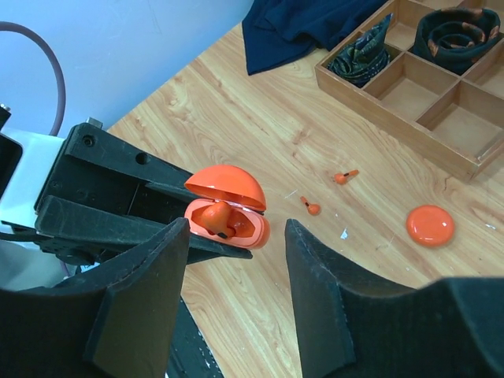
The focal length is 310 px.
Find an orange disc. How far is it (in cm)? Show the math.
Position in the image: (429, 224)
Edges: (430, 205), (430, 246)
Size in the image = 246 − 205 = 41 px
Physical size ≈ 4.8 cm
Distance = focal length × physical size ÷ size in the image = 310 × 4.8 ÷ 41 = 36.3 cm
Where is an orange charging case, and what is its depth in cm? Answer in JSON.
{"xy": [230, 184], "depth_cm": 15.5}
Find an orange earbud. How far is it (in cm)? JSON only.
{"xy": [313, 208], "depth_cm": 41.2}
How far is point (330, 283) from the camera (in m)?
0.075
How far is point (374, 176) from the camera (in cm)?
41.2
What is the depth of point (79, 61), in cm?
55.0
